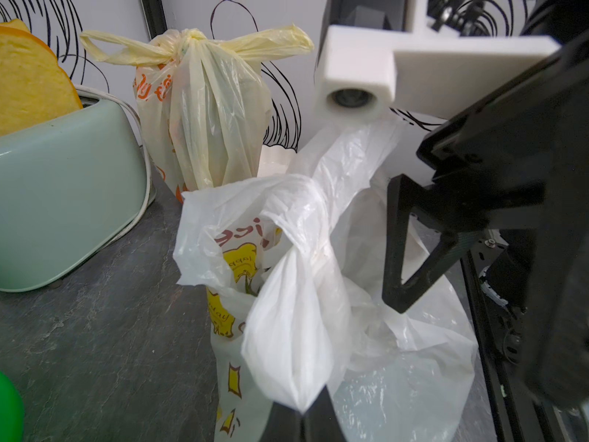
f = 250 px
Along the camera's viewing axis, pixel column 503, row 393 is 10.4 inches out.
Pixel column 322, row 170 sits 4.7 inches from the camera.
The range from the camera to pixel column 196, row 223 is 6.0 inches.
